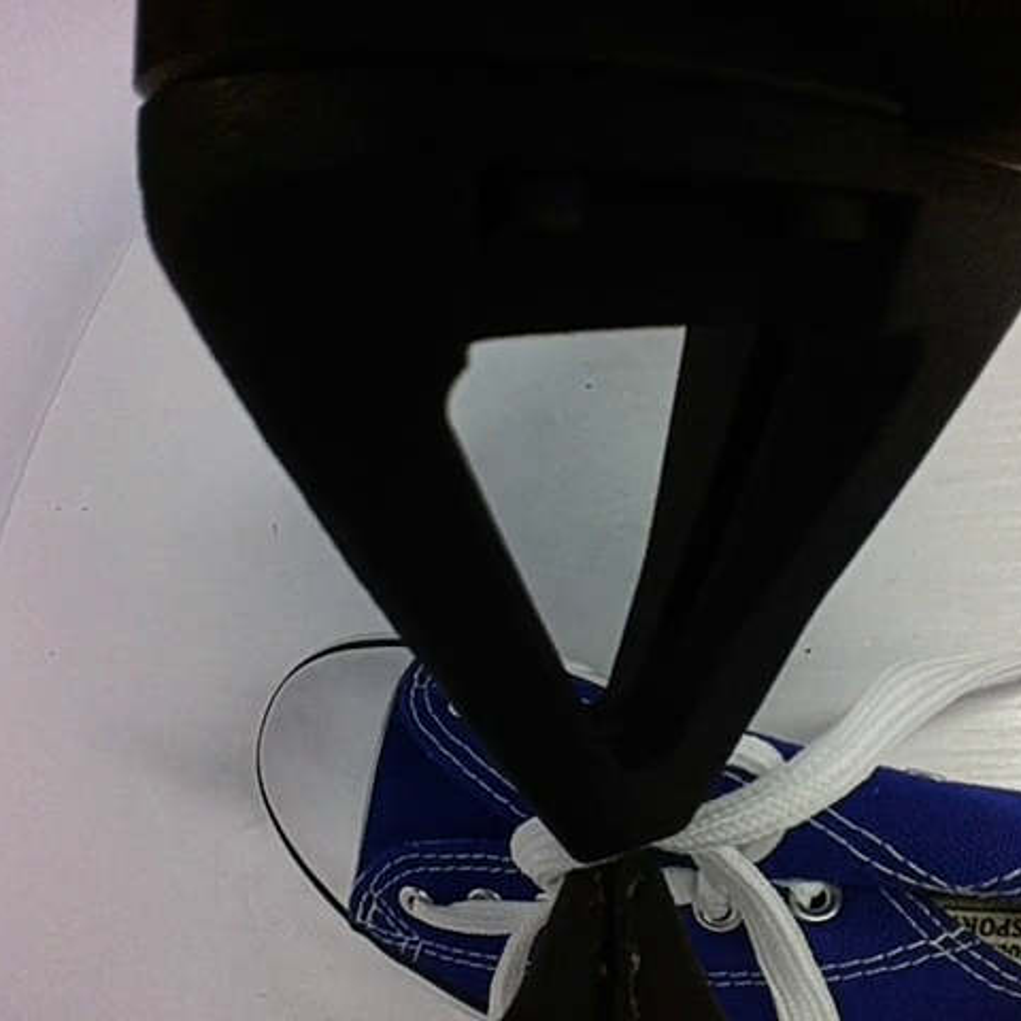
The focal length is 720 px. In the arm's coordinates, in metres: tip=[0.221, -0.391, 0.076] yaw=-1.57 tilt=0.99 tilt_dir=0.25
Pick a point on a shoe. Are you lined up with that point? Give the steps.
Shoe: pixel (832, 851)
Going straight down, the gripper lands at: (737, 859)
Offset right in the picture ≈ 0.027 m
Offset up in the picture ≈ 0.000 m
Picture right, in the arm's axes = (cos(yaw), sin(yaw)) = (cos(-1.57), sin(-1.57)) = (0.001, -1.000)
Picture up, in the arm's axes = (-sin(yaw), cos(yaw)) = (1.000, 0.001)
Move = offset right × picture right + offset up × picture up = 0.027 × (0.001, -1.000) + 0.000 × (1.000, 0.001) = (0.000, -0.027) m
Goal = tip + move = (0.221, -0.391) + (0.000, -0.027) = (0.221, -0.418) m
Distance to move = √(0.000² + (-0.027)²) = 0.027 m
Lined up (within 0.02 m)? 0.027 ≥ 0.02, so no
